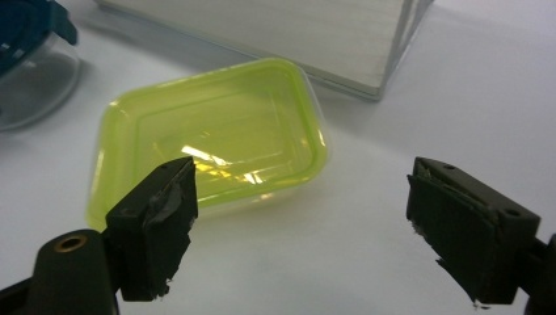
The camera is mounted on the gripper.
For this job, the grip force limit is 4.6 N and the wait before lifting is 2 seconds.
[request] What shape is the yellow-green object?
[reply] Rectangle with rounded corners
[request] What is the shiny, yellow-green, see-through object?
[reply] A plastic food container
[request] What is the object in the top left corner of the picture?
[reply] A clear container with a blue lid
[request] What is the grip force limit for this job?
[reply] 4.6 N
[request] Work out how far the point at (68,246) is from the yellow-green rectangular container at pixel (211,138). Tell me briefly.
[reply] approx 14.1 cm
